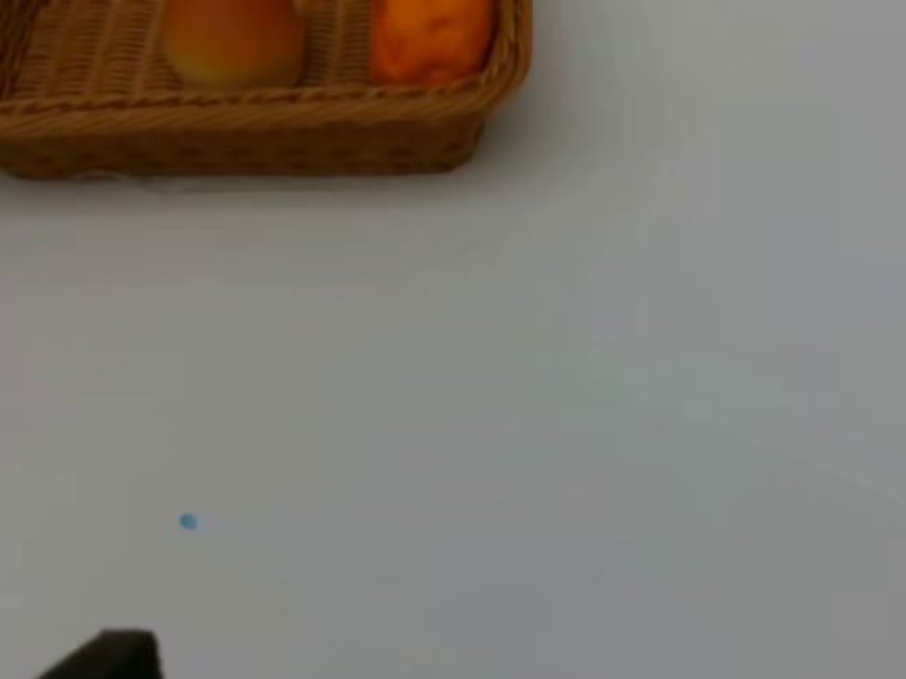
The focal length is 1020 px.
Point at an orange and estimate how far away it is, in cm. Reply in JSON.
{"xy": [425, 41], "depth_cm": 44.4}
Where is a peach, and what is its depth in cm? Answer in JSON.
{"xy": [222, 43], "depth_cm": 46.9}
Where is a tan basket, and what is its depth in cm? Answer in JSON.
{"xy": [66, 66], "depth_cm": 52.4}
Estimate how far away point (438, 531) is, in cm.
39.7
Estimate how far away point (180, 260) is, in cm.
47.3
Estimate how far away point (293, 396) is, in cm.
43.2
